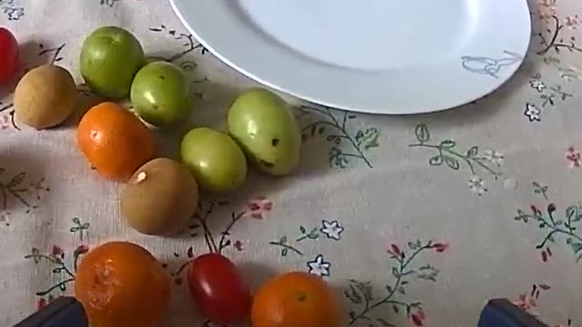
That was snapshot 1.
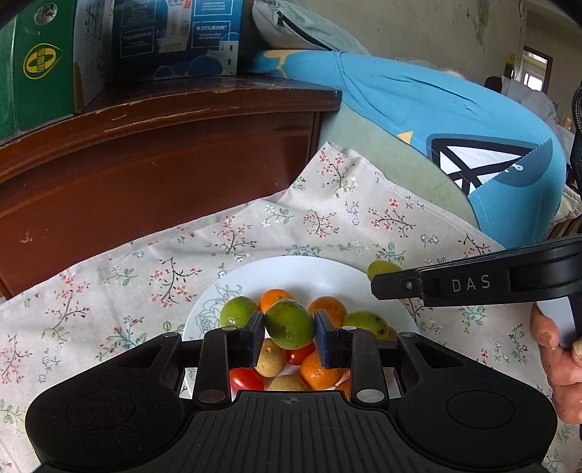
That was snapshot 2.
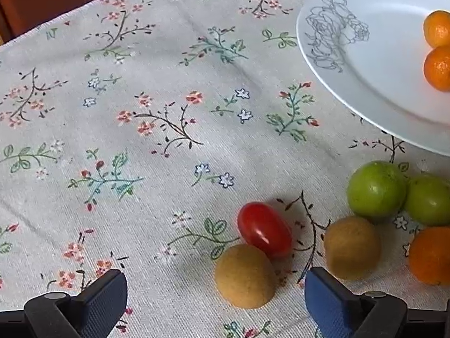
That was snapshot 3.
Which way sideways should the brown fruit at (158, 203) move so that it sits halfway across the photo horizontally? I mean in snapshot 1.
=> Right.
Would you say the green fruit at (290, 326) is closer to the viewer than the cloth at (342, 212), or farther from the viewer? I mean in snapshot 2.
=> Closer.
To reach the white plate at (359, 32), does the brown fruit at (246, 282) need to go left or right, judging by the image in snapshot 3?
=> Right.
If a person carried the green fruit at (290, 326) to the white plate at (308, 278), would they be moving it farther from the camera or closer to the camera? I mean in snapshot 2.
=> Farther.
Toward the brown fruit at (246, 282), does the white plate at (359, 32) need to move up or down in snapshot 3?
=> Down.
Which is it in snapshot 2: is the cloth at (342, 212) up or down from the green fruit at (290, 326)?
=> Up.
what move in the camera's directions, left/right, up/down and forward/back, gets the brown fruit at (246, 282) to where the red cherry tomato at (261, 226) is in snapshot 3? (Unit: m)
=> 0.008m right, 0.022m up, 0.018m forward.
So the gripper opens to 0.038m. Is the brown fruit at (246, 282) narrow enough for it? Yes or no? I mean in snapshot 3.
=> Yes.
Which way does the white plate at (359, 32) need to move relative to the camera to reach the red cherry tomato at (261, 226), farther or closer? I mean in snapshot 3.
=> Closer.
